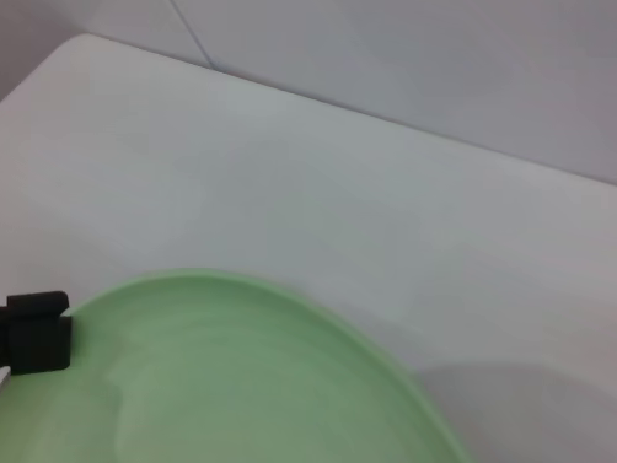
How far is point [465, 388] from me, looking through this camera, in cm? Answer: ~38 cm
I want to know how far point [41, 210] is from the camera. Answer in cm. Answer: ~60 cm
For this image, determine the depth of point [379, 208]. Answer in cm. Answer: ~47 cm
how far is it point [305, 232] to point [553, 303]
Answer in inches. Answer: ~6 in
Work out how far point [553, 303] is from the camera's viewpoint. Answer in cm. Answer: ~39 cm
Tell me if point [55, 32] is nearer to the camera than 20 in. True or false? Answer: False
